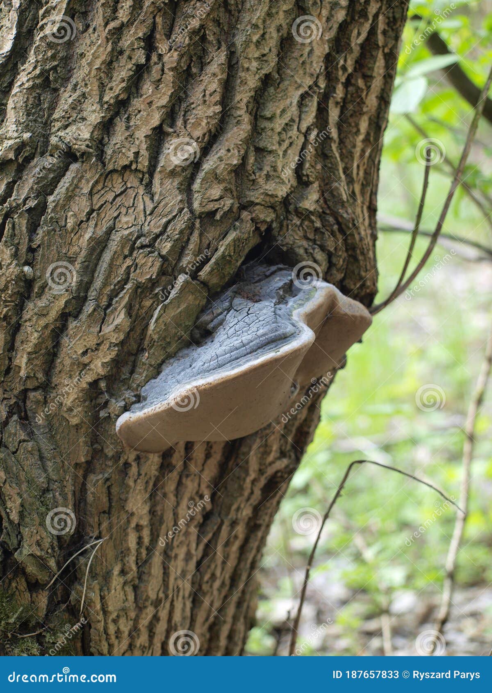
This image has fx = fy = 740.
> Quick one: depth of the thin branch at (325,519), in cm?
66.4 centimetres, roughly.
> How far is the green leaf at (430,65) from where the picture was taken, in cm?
Approximately 68.7 centimetres.
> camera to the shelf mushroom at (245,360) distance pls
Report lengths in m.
The camera is 0.499 metres from the shelf mushroom at (245,360).
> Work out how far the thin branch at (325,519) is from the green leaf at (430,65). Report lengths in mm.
roughly 429 millimetres
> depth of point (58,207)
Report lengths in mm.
That's 526 millimetres.
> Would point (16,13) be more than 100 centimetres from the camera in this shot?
nope
